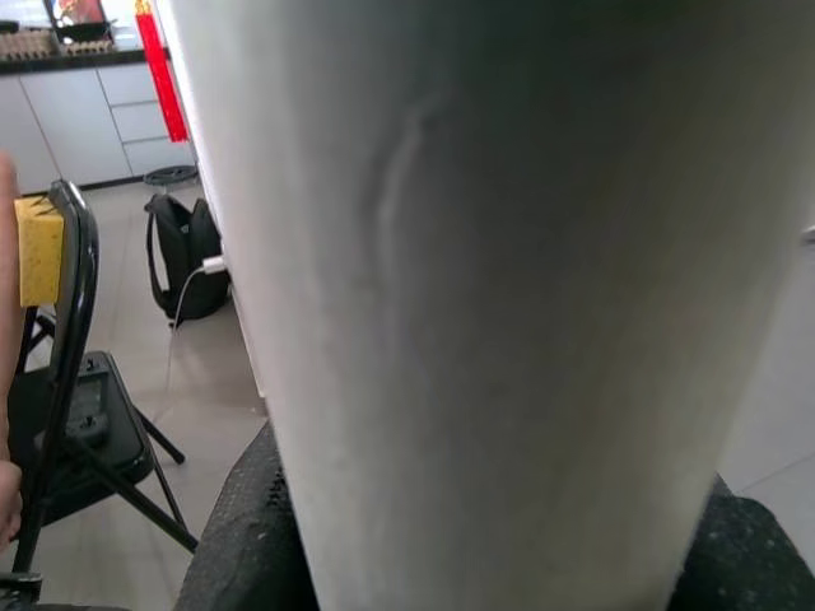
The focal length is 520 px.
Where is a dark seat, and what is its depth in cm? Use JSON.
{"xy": [83, 476], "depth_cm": 74.0}
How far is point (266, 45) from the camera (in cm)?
4.9
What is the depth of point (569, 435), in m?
0.057
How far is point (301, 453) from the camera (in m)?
0.065
